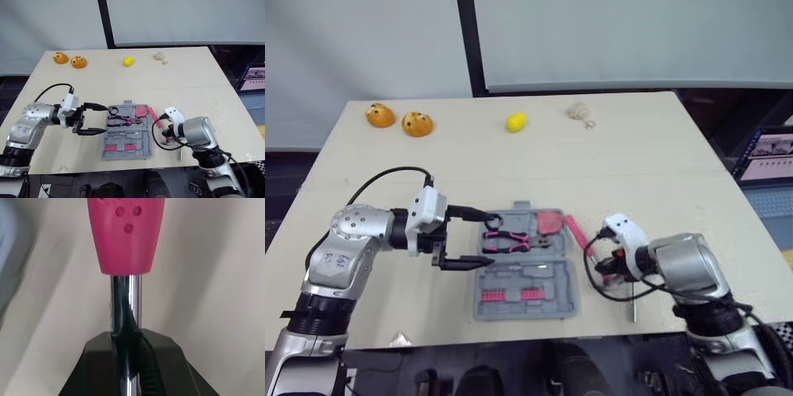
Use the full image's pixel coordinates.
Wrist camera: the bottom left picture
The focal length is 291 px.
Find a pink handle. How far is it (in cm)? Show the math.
Position in the image: (124, 201)
Edges: (88, 205), (163, 205)
Span in the image = 163 - 88 = 75 px
True span ~ 2.1 cm
Distance = focal length * true span / span in the image = 291 * 2.1 / 75 = 8.1 cm
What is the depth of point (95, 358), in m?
0.07
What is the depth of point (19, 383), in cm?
13.8
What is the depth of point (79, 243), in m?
0.12
